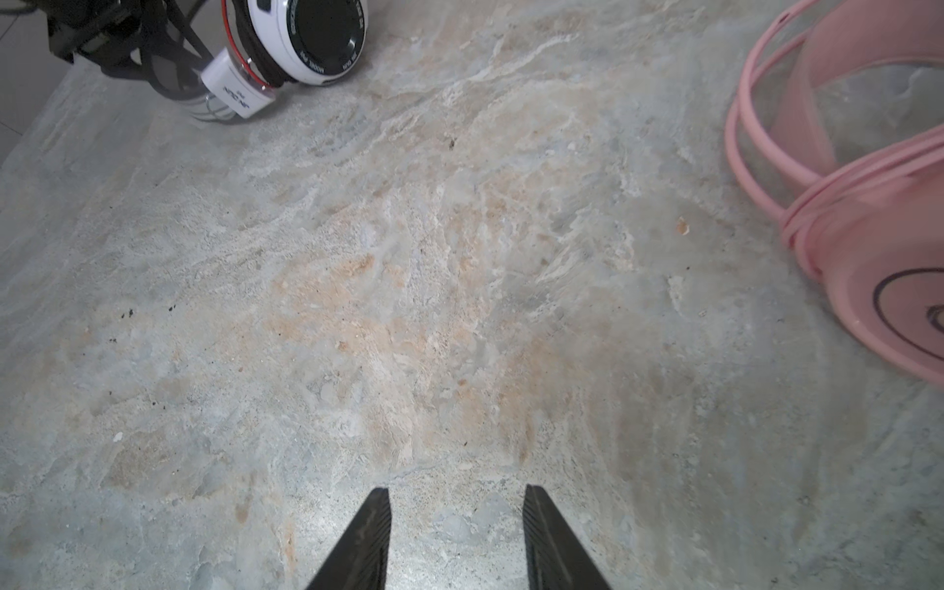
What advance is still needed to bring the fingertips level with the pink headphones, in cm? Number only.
8.6
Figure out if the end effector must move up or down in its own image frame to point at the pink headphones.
up
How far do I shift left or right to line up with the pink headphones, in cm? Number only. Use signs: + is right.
+17.2
